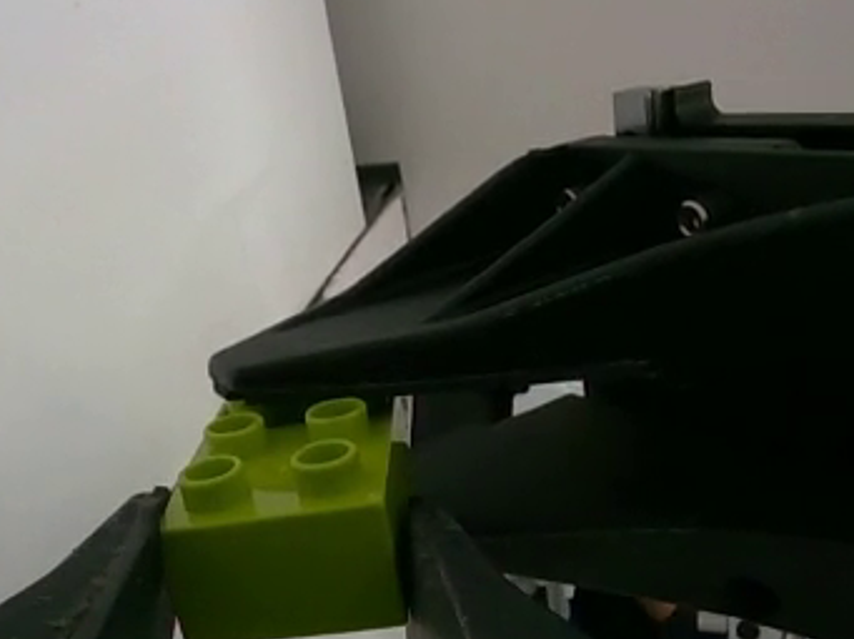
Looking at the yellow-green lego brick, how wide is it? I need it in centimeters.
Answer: I'd estimate 3.1cm.
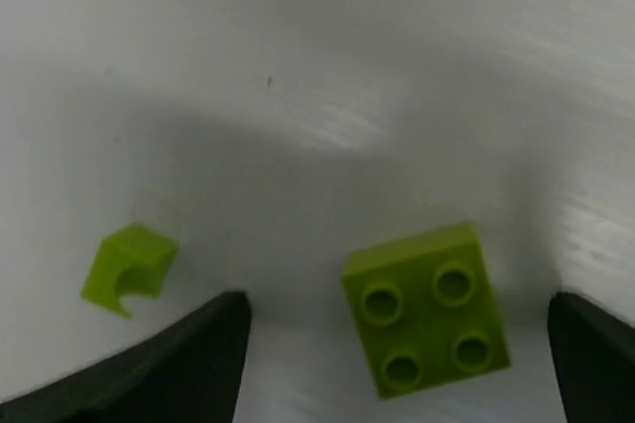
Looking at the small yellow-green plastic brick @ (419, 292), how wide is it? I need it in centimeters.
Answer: I'd estimate 3.1cm.
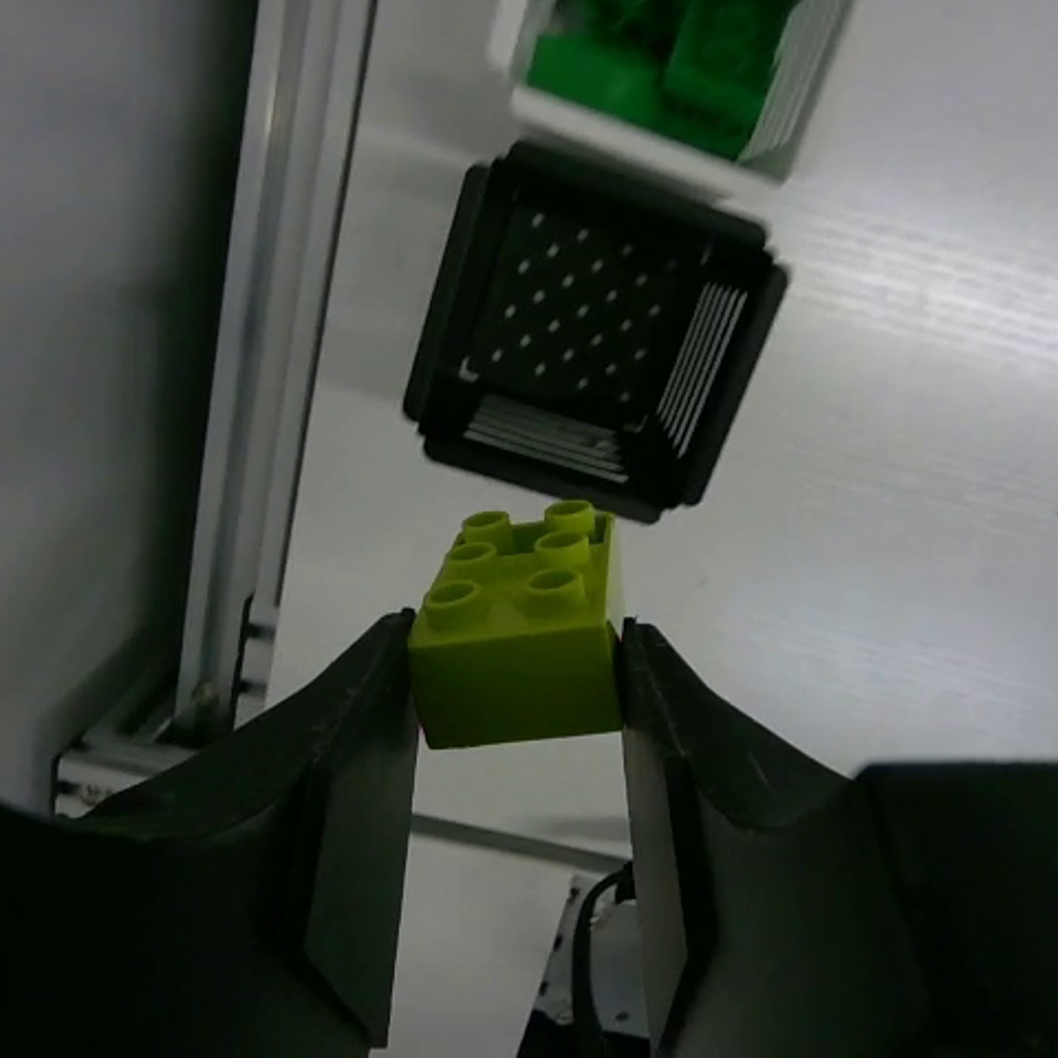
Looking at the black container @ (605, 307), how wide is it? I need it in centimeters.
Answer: I'd estimate 8.5cm.
